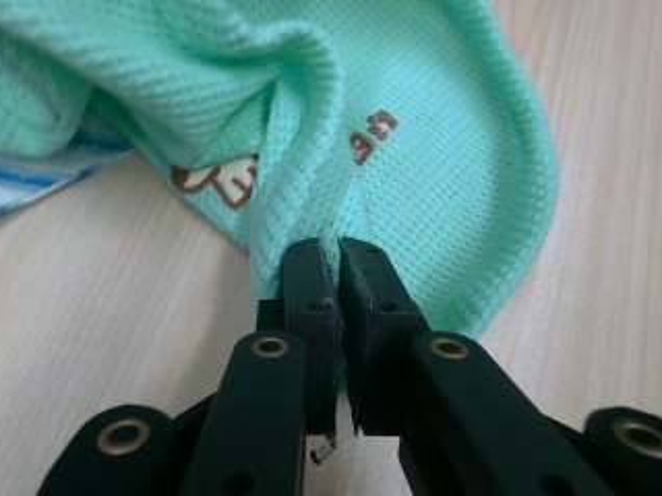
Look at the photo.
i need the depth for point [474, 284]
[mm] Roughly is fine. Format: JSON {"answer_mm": 107}
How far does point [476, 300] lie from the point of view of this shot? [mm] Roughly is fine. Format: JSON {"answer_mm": 104}
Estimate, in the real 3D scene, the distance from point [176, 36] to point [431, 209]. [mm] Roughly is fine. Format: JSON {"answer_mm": 71}
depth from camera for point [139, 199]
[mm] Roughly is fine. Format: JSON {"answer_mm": 115}
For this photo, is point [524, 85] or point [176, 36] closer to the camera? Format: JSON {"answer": "point [176, 36]"}
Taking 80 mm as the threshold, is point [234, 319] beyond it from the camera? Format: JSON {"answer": true}
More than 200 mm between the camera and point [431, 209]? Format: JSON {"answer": false}
